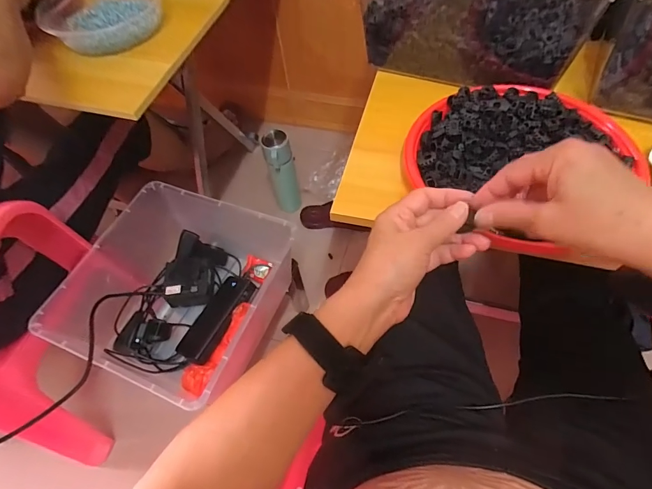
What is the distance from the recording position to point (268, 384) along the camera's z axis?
0.270 m

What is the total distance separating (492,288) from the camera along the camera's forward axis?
2.794ft

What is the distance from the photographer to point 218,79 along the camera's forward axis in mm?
1149

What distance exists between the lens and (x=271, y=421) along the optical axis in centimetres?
26.7

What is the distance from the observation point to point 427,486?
0.958 ft

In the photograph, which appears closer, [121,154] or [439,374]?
[439,374]

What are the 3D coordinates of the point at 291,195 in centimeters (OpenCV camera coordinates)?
(-9.4, -13.4, 103.7)

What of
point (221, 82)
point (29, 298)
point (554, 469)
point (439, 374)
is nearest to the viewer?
point (554, 469)

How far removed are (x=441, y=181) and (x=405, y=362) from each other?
19.9cm

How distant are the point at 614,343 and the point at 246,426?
0.428 meters

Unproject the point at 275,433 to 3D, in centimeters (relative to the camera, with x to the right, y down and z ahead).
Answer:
(-3.5, 13.3, 27.0)

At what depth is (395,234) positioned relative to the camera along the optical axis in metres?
0.301

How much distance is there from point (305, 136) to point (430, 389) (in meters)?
0.810

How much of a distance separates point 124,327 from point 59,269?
0.139 meters

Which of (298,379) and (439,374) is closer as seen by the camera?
(298,379)

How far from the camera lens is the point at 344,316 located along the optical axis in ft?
0.936

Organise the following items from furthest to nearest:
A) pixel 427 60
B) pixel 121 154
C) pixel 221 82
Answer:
1. pixel 221 82
2. pixel 121 154
3. pixel 427 60

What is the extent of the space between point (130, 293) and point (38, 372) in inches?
7.06

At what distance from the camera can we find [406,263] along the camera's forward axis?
0.291m

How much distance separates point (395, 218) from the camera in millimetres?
322

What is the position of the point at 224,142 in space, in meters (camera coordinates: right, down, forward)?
(-0.318, -0.320, 1.199)

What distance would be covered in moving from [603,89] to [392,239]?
0.394m

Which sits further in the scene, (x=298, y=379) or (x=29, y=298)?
(x=29, y=298)
